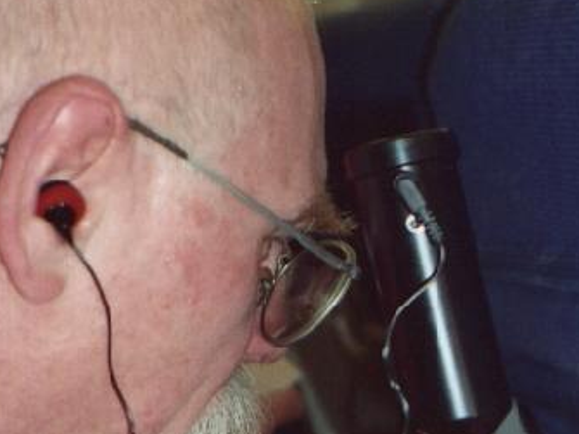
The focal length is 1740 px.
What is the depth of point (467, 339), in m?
0.540
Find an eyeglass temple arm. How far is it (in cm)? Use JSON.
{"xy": [248, 201], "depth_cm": 56.2}
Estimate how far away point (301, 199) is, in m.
0.586
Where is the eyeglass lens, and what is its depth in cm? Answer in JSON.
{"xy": [303, 296], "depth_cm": 63.0}
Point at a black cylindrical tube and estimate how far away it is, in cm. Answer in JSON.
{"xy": [450, 379], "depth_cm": 53.9}
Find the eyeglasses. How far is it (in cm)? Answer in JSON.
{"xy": [292, 270], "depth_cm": 60.9}
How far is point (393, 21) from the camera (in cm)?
66.6
